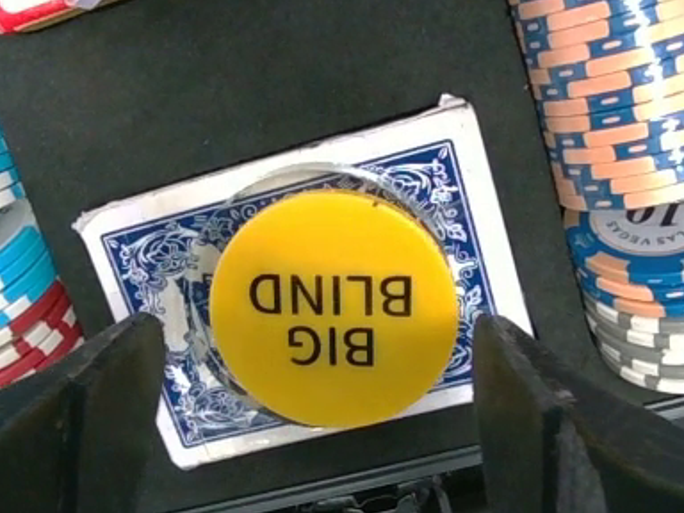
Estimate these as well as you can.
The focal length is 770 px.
I want the depth gap: how far behind point (x=496, y=398) is point (x=478, y=205)? Give it in cm. No need to be exact. Say it as you would aloud.
Answer: four centimetres
Not the pixel distance, the real one: how far is point (x=496, y=398) from the blue card deck at (x=132, y=250)? Give it in cm. No need to be exact. Say it as you would aloud.
Answer: nine centimetres
Work out how far the blue card deck at (x=132, y=250) is from the camera's viewpoint. Give it in cm. No need to be exact. Say it as you would aloud.
Answer: seventeen centimetres
How far away from the viewer does point (x=551, y=444) sit? Give it in cm. No need to be exact. Say it as you would aloud.
Answer: nine centimetres
Seen from the camera, which is farther off, point (x=458, y=193) or point (x=499, y=353)?
Answer: point (x=458, y=193)
Between point (x=551, y=444) and point (x=617, y=98), what's the distance? Give it in cm. No need to be exact. Say it as you would aloud.
Answer: eight centimetres
